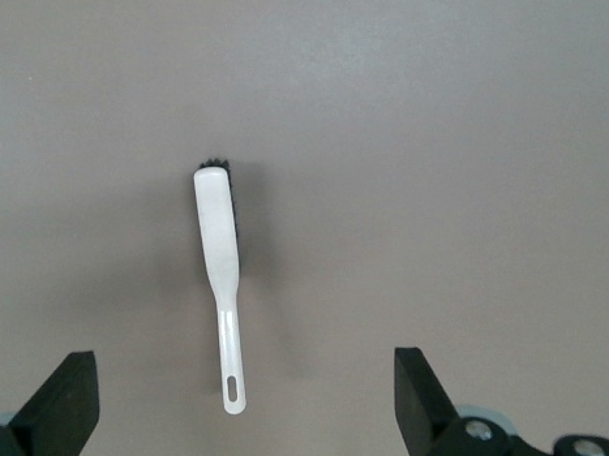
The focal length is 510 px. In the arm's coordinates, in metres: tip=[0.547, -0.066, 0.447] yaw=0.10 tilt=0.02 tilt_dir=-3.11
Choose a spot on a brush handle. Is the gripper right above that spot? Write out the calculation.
Brush handle: pixel (228, 315)
Going straight down, the gripper lands at: (275, 180)
Offset right in the picture ≈ -0.054 m
Offset up in the picture ≈ -0.149 m
Picture right, in the arm's axes = (cos(yaw), sin(yaw)) = (cos(0.10), sin(0.10)) = (0.995, 0.100)
Picture up, in the arm's axes = (-sin(yaw), cos(yaw)) = (-0.100, 0.995)
Move = offset right * picture right + offset up * picture up = -0.054 * (0.995, 0.100) + (-0.149) * (-0.100, 0.995) = (-0.039, -0.154) m
New position = tip + move = (0.547, -0.066) + (-0.039, -0.154) = (0.508, -0.220) m
Distance to move = sqrt((-0.039)^2 + (-0.154)^2) = 0.159 m
Lined up (within 0.02 m)? 0.159 >= 0.02, so no
